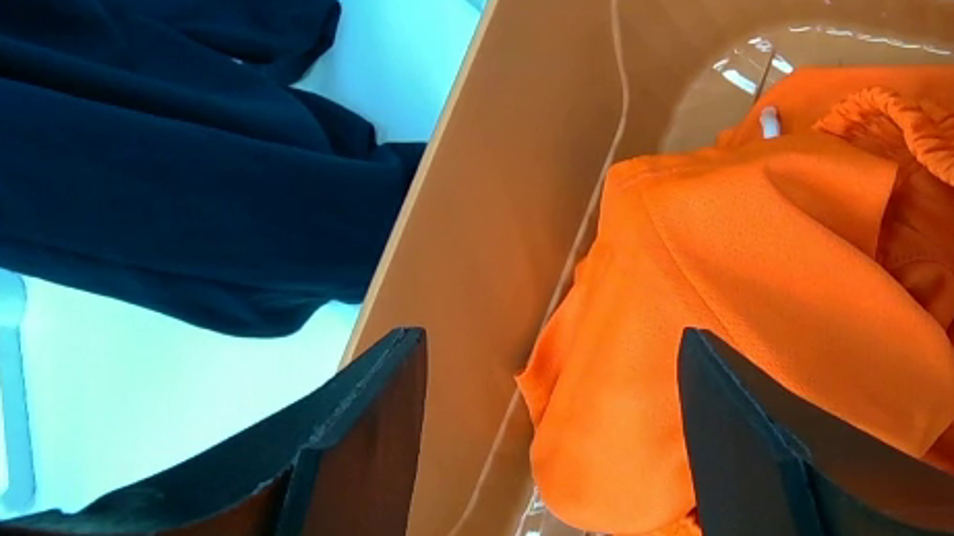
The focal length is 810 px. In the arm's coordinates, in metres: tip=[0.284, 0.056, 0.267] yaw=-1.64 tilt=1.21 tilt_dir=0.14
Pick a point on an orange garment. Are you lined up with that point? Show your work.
Orange garment: pixel (799, 272)
Spot straight below the gripper: (823, 422)
Offset right in the image ≈ 0.020 m, after correcting for the viewing angle (in raw pixels, the point is left of the landing spot)
Offset up in the image ≈ 0.040 m
Image right, in the arm's axes = (cos(yaw), sin(yaw)) = (cos(-1.64), sin(-1.64)) = (-0.069, -0.998)
Image up, in the arm's axes = (-sin(yaw), cos(yaw)) = (0.998, -0.069)
Move = offset right × image right + offset up × image up = 0.020 × (-0.069, -0.998) + 0.040 × (0.998, -0.069) = (0.039, -0.023) m
Goal = tip + move = (0.284, 0.056) + (0.039, -0.023) = (0.323, 0.033) m
Distance to move = √(0.039² + (-0.023)²) = 0.045 m
Lined up (within 0.02 m)? 0.045 ≥ 0.02, so no
